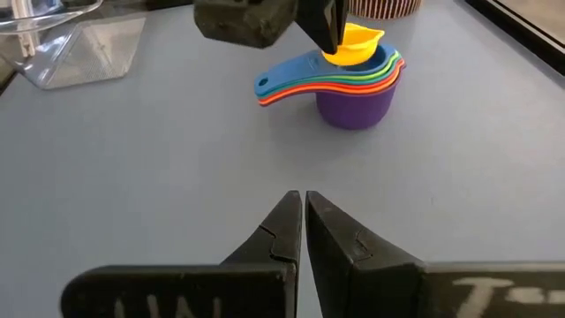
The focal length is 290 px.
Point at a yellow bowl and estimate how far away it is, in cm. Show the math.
Position in the image: (357, 48)
Endpoints: (337, 65), (368, 28)
Apparent span = √((368 - 337)² + (65 - 28)²) = 48 px
True span ≈ 4.0 cm
Distance = focal length × true span / apparent span = 290 × 4.0 / 48 = 24.2 cm
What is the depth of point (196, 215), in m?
0.249
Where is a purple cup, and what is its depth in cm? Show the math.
Position in the image: (351, 111)
Endpoints: (320, 114), (391, 100)
Apparent span = √((391 - 320)² + (114 - 100)²) = 72 px
True span ≈ 6.9 cm
Distance = focal length × true span / apparent span = 290 × 6.9 / 72 = 27.8 cm
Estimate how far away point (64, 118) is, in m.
0.356
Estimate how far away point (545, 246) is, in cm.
20.2
